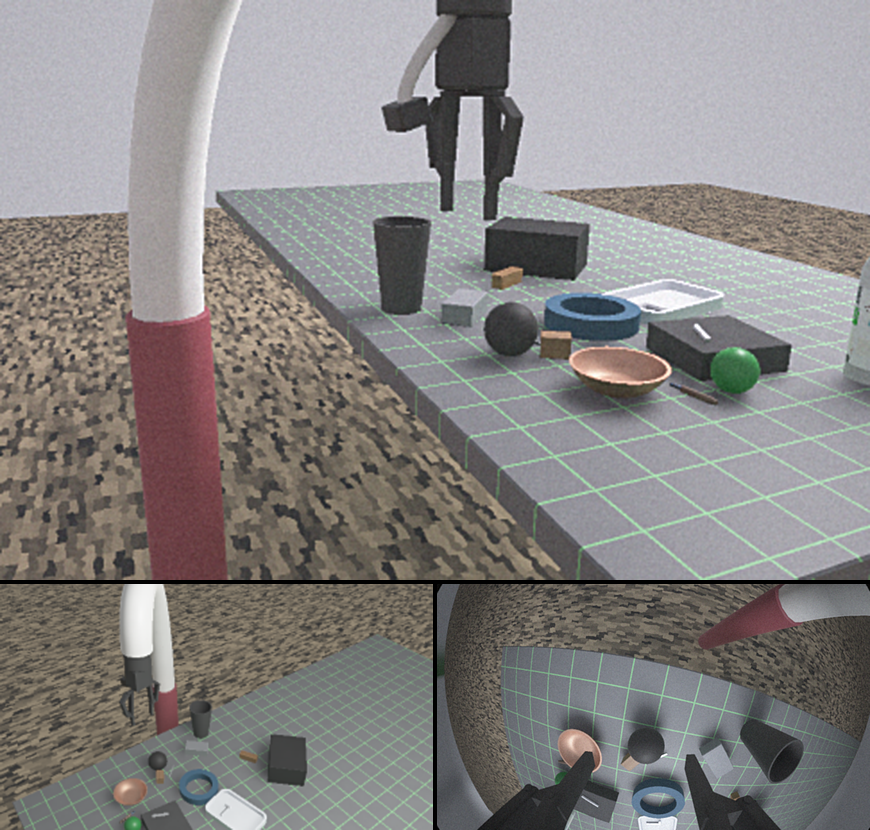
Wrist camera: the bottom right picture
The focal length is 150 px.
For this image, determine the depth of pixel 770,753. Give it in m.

0.149 meters

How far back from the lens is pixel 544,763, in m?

0.288 meters

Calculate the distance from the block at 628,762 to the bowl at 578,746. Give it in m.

0.108 meters

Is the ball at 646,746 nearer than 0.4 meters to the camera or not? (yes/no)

yes

